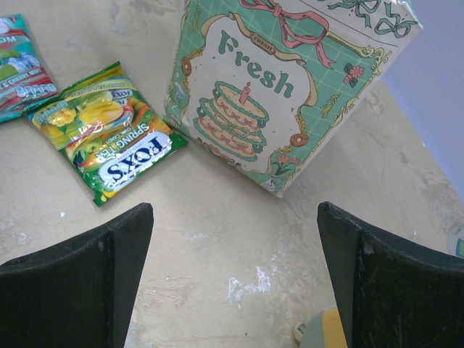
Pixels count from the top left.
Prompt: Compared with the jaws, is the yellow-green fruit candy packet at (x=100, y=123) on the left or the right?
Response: left

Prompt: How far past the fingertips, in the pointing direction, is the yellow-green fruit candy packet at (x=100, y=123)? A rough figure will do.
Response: 8 inches

